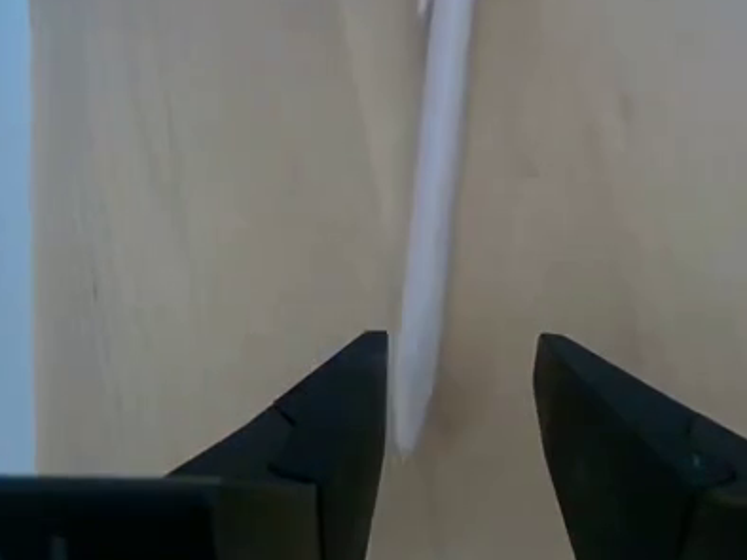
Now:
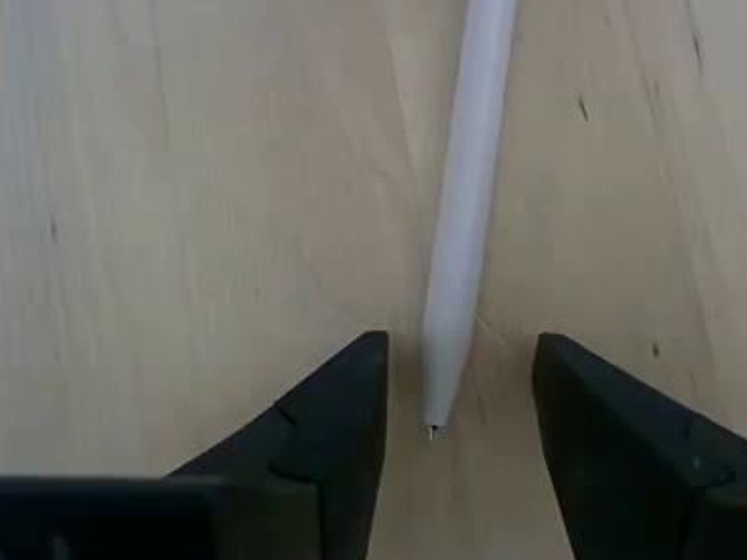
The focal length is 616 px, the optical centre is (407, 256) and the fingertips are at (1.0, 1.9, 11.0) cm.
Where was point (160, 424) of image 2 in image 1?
[182, 445]
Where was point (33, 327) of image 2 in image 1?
[79, 370]
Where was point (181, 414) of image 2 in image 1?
[199, 437]
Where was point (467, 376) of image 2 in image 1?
[436, 399]
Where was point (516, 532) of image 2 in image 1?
[498, 540]
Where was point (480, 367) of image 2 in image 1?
[445, 391]
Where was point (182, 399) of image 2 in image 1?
[200, 425]
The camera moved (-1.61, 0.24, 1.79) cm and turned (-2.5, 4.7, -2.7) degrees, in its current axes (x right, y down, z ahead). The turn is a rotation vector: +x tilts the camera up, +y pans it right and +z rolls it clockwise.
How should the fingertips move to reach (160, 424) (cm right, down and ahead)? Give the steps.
In image 1: (182, 445)
Lens distortion: small
With the camera's turn undone = (182, 445) rotated by (2.5, -4.7, 2.7) degrees = (118, 410)
Disparity in x = 118 − 160 = -42 px
Pixels from centre = 118 − 407 = -289 px
Depth = (focal length × move right − pixels from centre × move ahead) ÷ disparity = (616 × (-1.61) − (-289) × 1.79) ÷ (-42) = (-991.76 − (-517.31)) ÷ (-42) = -474.45 ÷ (-42) = 11.3 cm
Right of the camera = (x − centre x) × depth ÷ focal length = (160 − 407) × 11.3 ÷ 616 = -4.5 cm
Down from the camera = (y − centre y) × depth ÷ focal length = (424 − 256) × 11.3 ÷ 616 = 3.1 cm
Offset = (right, down, depth) − fingertips = (-4.5, 3.1, 11.3) − (1.0, 1.9, 11.0) = (-5.5, 1.2, 0.3) cm
Is that point where the fingertips would close? no
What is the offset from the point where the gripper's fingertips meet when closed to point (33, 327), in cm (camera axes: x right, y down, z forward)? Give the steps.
In image 1: (79, 370)
Lens distortion: small
With the camera's turn undone = (79, 370) rotated by (2.5, -4.7, 2.7) degrees = (9, 330)
Disparity in x = 9 − 33 = -24 px
Pixels from centre = 9 − 407 = -398 px
Depth = (focal length × move right − pixels from centre × move ahead) ÷ disparity = (616 × (-1.61) − (-398) × 1.79) ÷ (-24) = (-991.76 − (-712.42)) ÷ (-24) = -279.34 ÷ (-24) = 11.6 cm
Right of the camera = (x − centre x) × depth ÷ focal length = (33 − 407) × 11.6 ÷ 616 = -7.0 cm
Down from the camera = (y − centre y) × depth ÷ focal length = (327 − 256) × 11.6 ÷ 616 = 1.3 cm
Offset = (right, down, depth) − fingertips = (-7.0, 1.3, 11.6) − (1.0, 1.9, 11.0) = (-8.0, -0.6, 0.6) cm
Is that point where the fingertips would close? no
